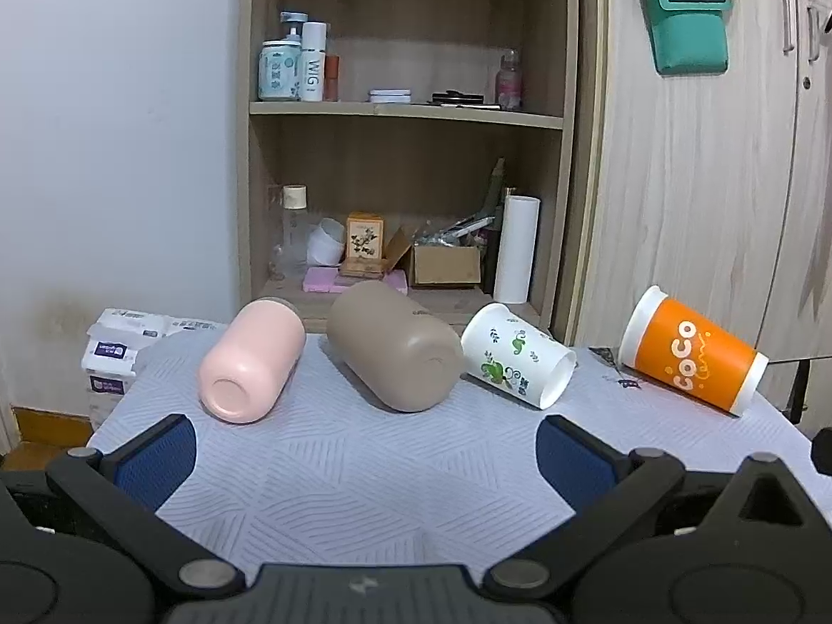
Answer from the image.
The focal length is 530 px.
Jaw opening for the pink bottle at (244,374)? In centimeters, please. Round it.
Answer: 6 cm
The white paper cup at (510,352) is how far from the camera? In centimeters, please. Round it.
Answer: 41 cm
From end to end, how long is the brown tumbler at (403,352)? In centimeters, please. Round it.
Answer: 12 cm
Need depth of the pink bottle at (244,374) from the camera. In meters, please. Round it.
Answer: 0.36 m
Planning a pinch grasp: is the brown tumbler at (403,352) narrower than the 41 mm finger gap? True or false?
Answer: false
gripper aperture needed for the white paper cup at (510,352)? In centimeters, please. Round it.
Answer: 6 cm
